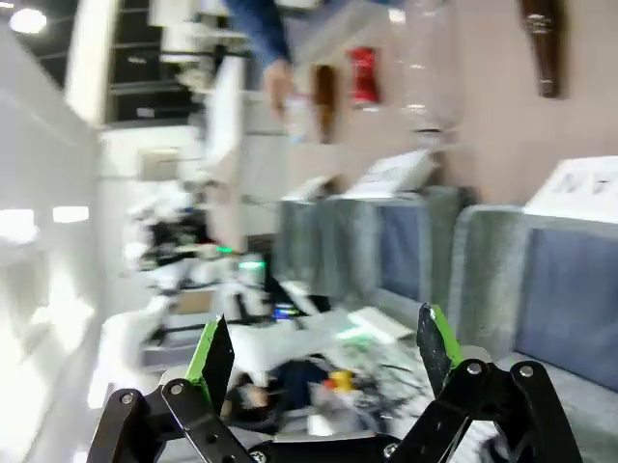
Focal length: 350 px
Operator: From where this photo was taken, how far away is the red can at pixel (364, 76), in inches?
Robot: 24.7 in.
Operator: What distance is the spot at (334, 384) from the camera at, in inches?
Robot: 43.5 in.
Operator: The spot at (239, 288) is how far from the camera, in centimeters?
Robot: 214.7 cm.
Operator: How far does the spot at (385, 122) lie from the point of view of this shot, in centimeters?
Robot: 63.2 cm.
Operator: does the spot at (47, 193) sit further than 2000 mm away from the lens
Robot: Yes.
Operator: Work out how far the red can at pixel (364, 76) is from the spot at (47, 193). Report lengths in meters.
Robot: 3.812 m.
